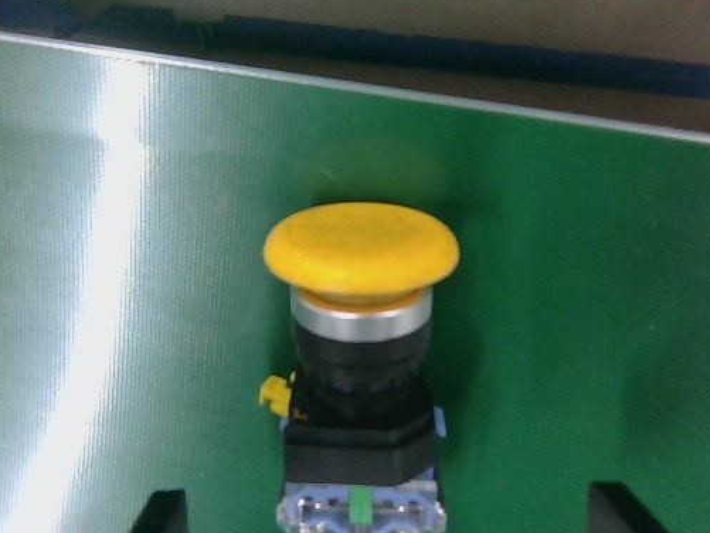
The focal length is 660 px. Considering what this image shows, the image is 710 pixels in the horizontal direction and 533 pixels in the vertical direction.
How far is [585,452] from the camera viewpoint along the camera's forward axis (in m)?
0.17

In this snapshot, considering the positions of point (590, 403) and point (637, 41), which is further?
point (637, 41)

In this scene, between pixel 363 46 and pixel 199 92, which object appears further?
pixel 363 46

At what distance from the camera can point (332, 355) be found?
141 millimetres

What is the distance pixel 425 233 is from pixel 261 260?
1.61 inches

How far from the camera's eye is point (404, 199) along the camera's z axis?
0.15 m

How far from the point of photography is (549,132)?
5.67 inches

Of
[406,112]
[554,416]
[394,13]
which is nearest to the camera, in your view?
[406,112]

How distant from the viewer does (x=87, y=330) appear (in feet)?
0.54

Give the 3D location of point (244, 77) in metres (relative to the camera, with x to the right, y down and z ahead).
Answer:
(-0.024, -0.041, 0.144)

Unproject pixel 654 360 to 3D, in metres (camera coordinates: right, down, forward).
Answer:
(0.071, 0.023, 0.160)

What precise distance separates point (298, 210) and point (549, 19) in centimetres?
10.5

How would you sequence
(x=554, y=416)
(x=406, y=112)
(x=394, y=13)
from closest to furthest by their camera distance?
(x=406, y=112)
(x=554, y=416)
(x=394, y=13)

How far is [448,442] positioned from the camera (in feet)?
0.55

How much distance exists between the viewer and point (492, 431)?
0.17m

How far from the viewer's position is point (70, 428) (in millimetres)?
171

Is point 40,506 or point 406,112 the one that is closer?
point 406,112

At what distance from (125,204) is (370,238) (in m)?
0.06

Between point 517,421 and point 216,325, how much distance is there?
79mm

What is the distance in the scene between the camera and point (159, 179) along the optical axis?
0.15 meters

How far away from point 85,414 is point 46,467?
0.067 ft

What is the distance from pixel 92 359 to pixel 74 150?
0.05 m

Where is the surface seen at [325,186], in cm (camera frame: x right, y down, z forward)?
(-0.7, -1.8, 15.0)
